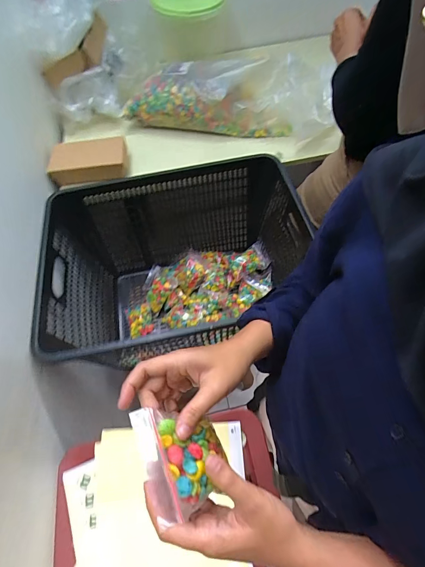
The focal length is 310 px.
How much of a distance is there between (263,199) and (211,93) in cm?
30.9

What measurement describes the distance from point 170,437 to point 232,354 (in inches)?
3.60

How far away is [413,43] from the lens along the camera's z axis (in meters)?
0.352

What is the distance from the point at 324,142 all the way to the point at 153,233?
0.531m

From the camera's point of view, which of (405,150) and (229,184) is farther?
(229,184)

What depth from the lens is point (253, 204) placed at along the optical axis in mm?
890

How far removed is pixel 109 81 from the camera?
90.0 centimetres

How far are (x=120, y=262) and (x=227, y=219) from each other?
1.162ft

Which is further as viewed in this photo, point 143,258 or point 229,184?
point 143,258

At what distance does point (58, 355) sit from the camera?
1.759ft

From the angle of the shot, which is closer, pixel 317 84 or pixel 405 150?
pixel 405 150

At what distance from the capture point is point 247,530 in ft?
0.771

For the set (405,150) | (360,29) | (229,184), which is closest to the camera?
(405,150)

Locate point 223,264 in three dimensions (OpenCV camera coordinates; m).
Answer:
(0.034, -0.058, 0.931)

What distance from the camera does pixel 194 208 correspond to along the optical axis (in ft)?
2.863

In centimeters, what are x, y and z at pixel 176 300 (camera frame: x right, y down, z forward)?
(-10.4, 5.0, 90.7)

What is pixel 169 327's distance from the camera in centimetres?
87.9

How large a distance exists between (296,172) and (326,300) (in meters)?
0.627

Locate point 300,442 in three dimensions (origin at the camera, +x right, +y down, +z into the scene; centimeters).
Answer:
(9.1, 16.4, 31.9)

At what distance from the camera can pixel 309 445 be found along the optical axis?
305 millimetres

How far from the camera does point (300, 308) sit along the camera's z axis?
350 millimetres

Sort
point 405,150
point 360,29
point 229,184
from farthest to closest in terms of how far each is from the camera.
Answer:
point 229,184, point 360,29, point 405,150

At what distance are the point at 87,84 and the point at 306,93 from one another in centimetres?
58.8
